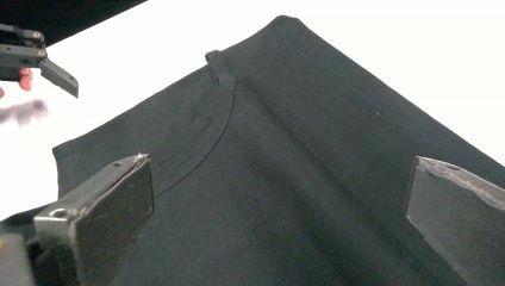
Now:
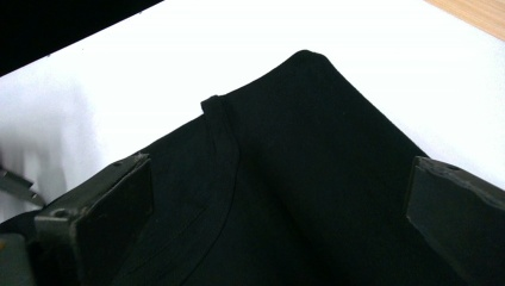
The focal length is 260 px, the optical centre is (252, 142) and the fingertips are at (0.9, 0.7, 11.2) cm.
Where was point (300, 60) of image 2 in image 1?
[280, 22]
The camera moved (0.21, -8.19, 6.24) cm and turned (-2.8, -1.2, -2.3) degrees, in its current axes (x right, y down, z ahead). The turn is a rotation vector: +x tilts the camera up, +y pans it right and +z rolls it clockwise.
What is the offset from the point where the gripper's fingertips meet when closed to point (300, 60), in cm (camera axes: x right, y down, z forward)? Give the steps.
In image 1: (280, 22)
Lens distortion: small
Without the rotation = (280, 22) rotated by (2.8, 1.2, 2.3) degrees = (291, 7)
Shift in y = 7 - 60 = -53 px
Pixels from centre = 7 - 142 = -135 px
Depth = (focal length * move down - pixels from centre * move ahead) / shift = (260 * (-8.19) - (-135) * 6.24) / (-53) = (-2129.4 - (-842.4)) / (-53) = -1287 / (-53) = 24.3 cm
Right of the camera ~ 4.6 cm
Down from the camera ~ -7.8 cm
Offset = (right, down, depth) - fingertips = (4.6, -7.8, 24.3) - (0.9, 0.7, 11.2) = (3.7, -8.5, 13.1) cm
Between the fingers? no
